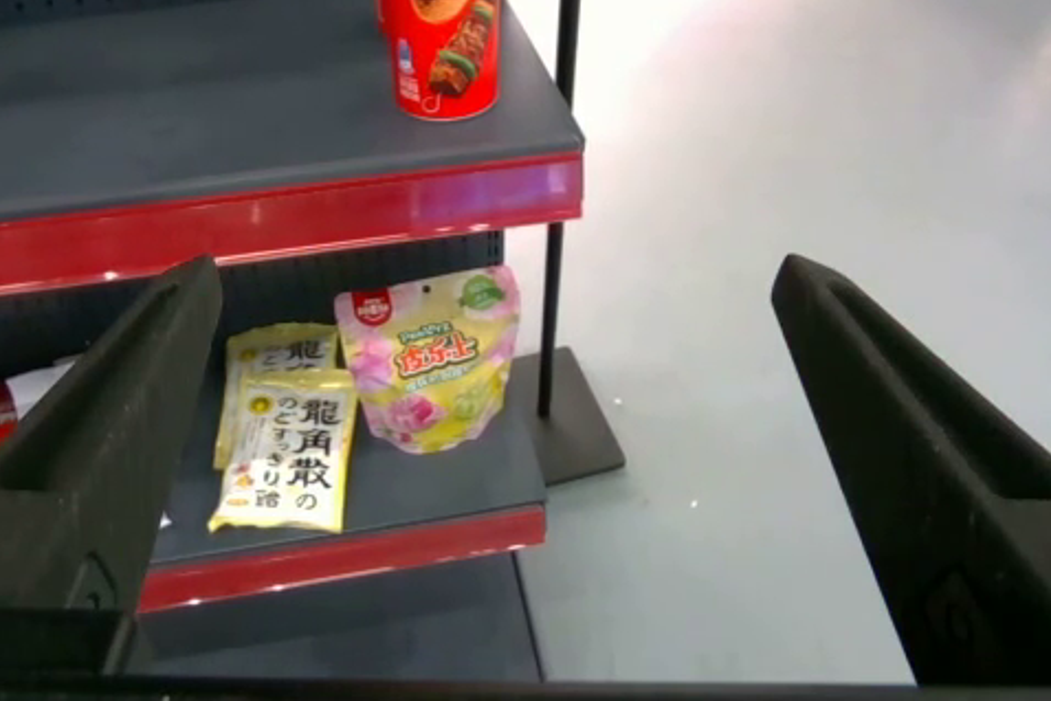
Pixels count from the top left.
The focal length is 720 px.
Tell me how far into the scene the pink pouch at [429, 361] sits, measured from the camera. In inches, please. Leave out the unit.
28
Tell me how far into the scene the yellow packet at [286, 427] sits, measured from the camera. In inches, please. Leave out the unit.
32
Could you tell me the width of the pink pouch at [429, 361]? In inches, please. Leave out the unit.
6
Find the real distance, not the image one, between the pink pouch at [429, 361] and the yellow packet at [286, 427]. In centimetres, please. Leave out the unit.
20
